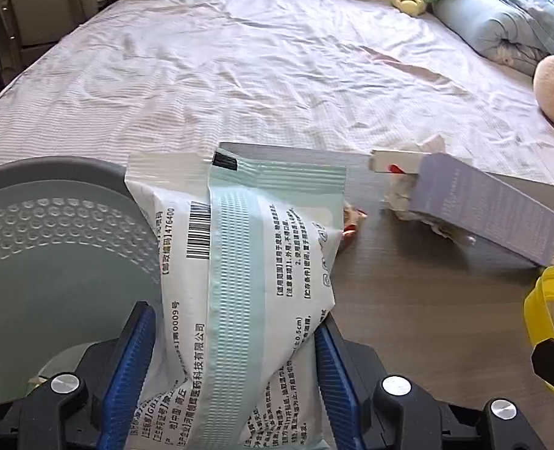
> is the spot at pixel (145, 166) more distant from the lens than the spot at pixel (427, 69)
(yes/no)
no
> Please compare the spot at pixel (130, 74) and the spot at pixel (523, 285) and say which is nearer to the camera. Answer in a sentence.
Between the spot at pixel (130, 74) and the spot at pixel (523, 285), the lens is nearest to the spot at pixel (523, 285).
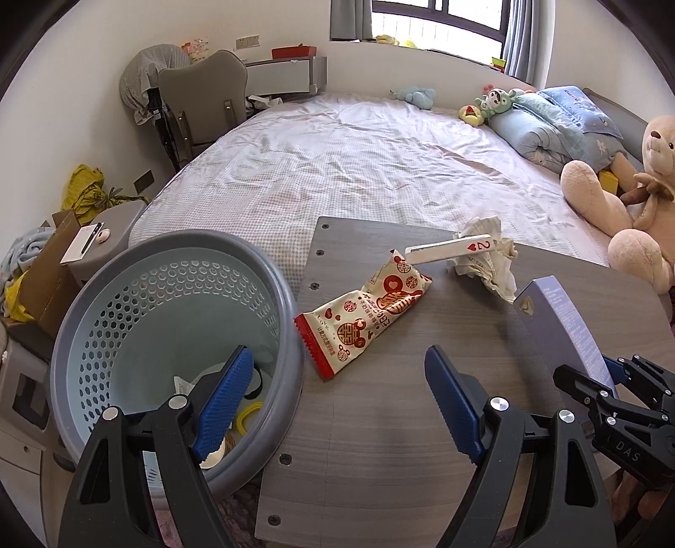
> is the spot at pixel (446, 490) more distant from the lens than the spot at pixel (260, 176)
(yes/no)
no
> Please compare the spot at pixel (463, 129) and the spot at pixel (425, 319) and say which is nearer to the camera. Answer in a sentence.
Between the spot at pixel (463, 129) and the spot at pixel (425, 319), the lens is nearest to the spot at pixel (425, 319).
